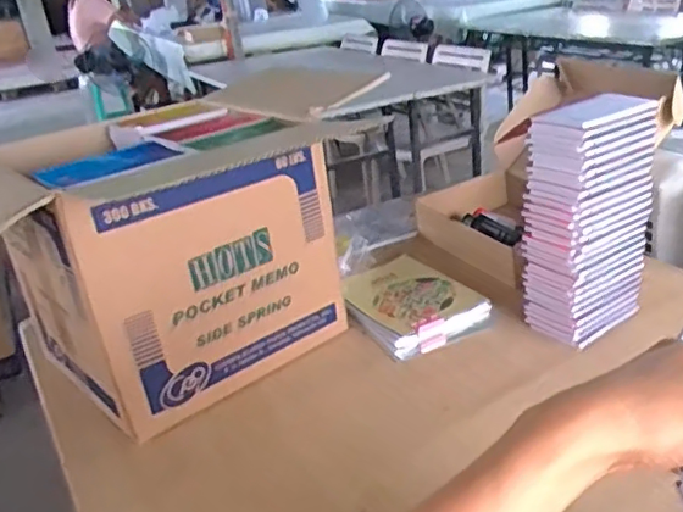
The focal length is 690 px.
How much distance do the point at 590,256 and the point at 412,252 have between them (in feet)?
1.485

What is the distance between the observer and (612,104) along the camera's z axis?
2.650 feet

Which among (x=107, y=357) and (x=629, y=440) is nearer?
(x=629, y=440)

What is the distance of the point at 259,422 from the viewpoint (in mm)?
857

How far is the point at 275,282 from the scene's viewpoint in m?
0.873

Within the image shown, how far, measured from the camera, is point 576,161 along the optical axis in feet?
2.446

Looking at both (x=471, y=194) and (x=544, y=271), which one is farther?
(x=471, y=194)

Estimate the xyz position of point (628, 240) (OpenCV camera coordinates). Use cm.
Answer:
(36.9, -2.0, 84.3)

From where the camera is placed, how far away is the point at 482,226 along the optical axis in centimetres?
107.7

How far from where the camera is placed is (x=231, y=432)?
846mm

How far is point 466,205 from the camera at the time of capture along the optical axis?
1287mm

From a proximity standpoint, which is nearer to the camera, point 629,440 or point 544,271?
point 629,440

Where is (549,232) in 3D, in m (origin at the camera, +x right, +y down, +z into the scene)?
(0.257, -0.030, 0.823)

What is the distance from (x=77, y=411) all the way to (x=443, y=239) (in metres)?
0.659

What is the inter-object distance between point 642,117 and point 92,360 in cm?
69.7

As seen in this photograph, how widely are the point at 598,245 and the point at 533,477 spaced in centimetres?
59.1

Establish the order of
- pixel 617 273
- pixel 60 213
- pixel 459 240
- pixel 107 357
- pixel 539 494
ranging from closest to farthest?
pixel 539 494, pixel 60 213, pixel 107 357, pixel 617 273, pixel 459 240

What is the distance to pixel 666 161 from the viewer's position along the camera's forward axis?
1.035 m

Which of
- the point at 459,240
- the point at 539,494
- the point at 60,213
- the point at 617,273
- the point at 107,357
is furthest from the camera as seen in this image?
the point at 459,240

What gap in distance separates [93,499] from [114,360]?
0.501 feet

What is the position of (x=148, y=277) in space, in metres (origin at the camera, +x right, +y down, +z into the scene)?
(-0.203, 0.023, 0.764)

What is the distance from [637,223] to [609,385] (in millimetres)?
614

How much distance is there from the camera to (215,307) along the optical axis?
2.704 ft
